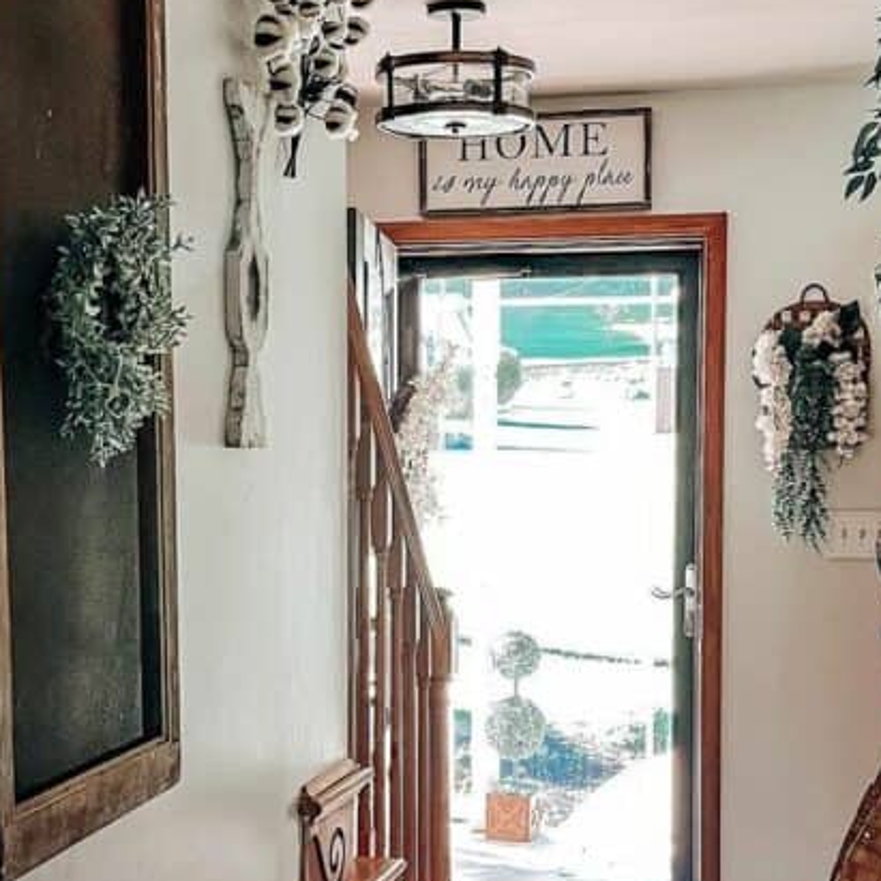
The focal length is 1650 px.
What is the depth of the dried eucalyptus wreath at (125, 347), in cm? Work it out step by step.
Edge pixels: (113, 198), (120, 460)
Actual span ≈ 26.7 cm
Span in the image = √((120 - 113)² + (460 - 198)²) = 262 px
Distance = focal length × actual span / span in the image = 1650 × 26.7 / 262 = 168.1 cm
